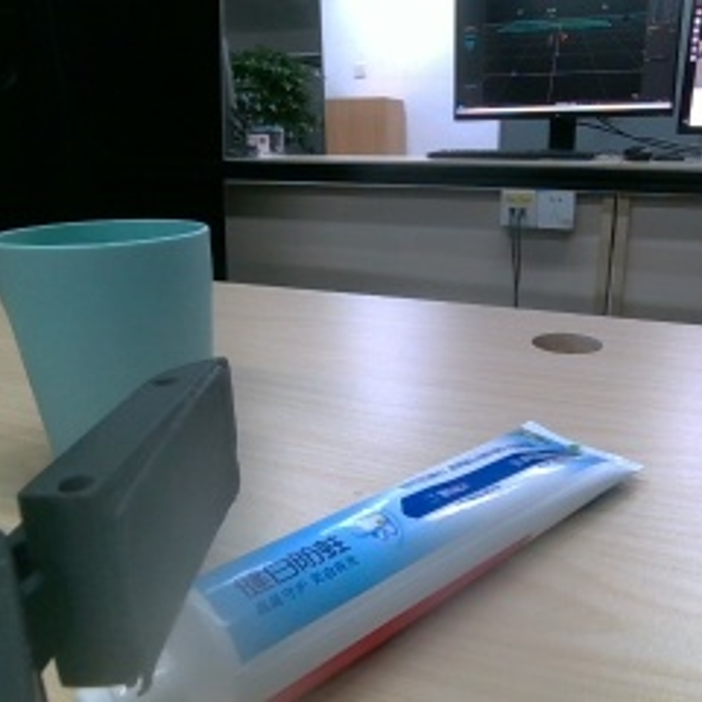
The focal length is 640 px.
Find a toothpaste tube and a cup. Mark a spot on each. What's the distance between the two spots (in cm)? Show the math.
Toothpaste tube: at (293, 606), depth: about 15.2 cm
Cup: at (103, 282), depth: about 23.6 cm
Offset in the image plane: about 12.4 cm
Depth offset = 23.6 - 15.2 = 8.4 cm
Straight-line distance = sqrt(offset in the image plane^2 + depth offset^2) = sqrt(12.4^2 + 8.4^2) = 15.0 cm
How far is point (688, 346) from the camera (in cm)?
44.6
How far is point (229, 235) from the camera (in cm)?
175.3
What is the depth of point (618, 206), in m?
1.422
